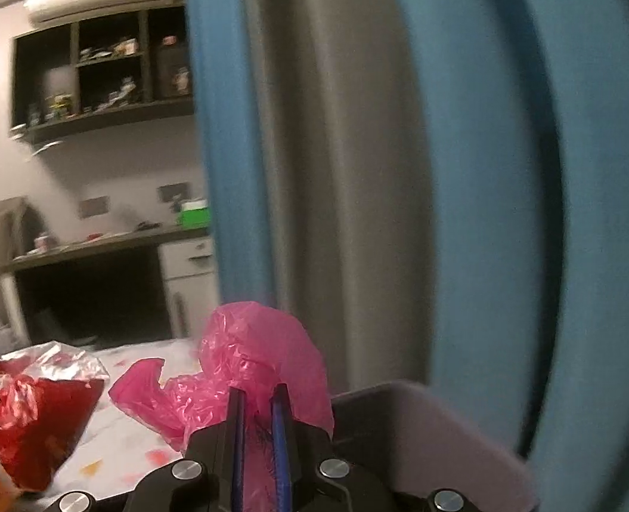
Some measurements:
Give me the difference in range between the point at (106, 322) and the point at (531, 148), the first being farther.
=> around 1.30 metres
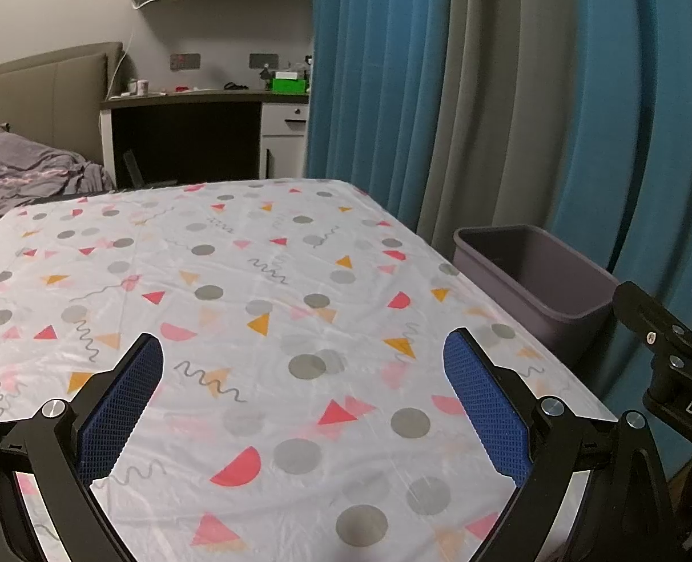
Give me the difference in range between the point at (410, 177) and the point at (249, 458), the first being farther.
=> around 0.56 metres
